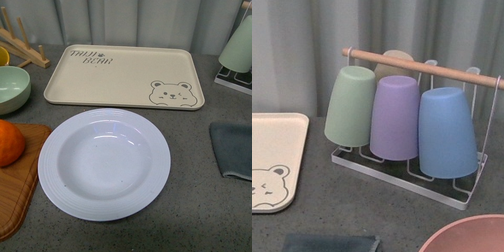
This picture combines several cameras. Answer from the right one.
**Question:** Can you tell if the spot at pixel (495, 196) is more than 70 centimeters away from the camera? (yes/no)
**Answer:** No.

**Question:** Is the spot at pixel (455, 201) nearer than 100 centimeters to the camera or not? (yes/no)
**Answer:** Yes.

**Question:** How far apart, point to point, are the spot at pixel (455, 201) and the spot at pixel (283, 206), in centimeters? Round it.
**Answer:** 24 centimeters.

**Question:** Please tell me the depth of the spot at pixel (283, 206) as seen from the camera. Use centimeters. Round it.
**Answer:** 48 centimeters.

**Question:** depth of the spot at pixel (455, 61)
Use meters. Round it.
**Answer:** 0.68 meters.

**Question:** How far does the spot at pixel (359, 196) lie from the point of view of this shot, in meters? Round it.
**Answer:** 0.51 meters.

